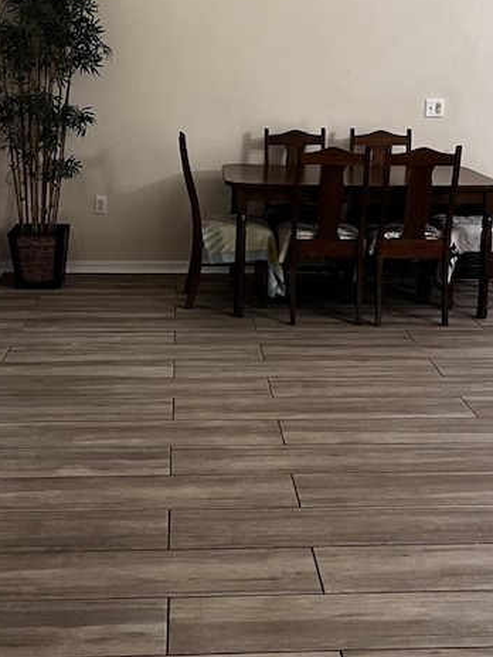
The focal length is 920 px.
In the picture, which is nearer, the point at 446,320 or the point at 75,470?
the point at 75,470

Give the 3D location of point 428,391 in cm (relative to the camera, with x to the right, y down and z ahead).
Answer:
(79, 27, 403)

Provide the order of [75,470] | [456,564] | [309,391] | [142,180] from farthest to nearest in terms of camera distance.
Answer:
[142,180] → [309,391] → [75,470] → [456,564]

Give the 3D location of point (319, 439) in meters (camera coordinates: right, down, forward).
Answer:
(0.27, 0.41, 3.51)

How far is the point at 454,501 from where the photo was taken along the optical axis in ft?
10.0

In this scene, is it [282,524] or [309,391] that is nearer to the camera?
[282,524]

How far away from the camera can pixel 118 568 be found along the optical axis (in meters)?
2.65

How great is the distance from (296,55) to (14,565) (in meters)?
4.00

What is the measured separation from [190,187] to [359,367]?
1489 millimetres

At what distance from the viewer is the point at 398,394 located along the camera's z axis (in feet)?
13.1

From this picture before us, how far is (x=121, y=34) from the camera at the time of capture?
221 inches

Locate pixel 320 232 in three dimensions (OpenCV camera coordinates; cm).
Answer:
(39, -51, 485)

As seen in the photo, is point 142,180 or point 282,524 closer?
point 282,524

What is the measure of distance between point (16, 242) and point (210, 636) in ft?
11.8

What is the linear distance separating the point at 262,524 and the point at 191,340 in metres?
1.87

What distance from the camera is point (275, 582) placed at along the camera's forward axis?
8.52 feet

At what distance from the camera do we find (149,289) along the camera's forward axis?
5.62 m

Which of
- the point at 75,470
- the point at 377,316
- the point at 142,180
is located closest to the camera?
the point at 75,470

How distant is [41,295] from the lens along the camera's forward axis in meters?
5.44

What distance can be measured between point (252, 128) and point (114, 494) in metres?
3.32

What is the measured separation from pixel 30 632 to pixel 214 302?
317 cm

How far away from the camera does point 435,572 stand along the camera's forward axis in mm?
2662

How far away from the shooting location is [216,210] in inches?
234
